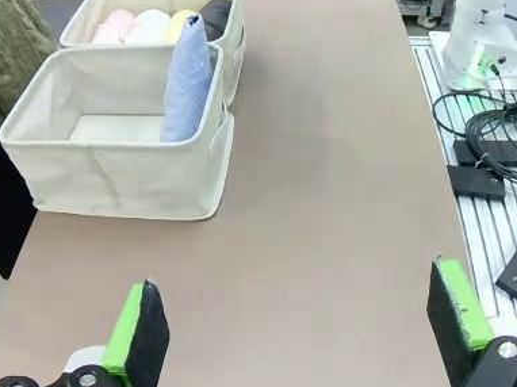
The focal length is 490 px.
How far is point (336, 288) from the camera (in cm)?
55.9
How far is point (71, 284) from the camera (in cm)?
58.4
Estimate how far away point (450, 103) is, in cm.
100.5
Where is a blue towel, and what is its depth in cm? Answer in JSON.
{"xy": [190, 73], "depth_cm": 64.4}
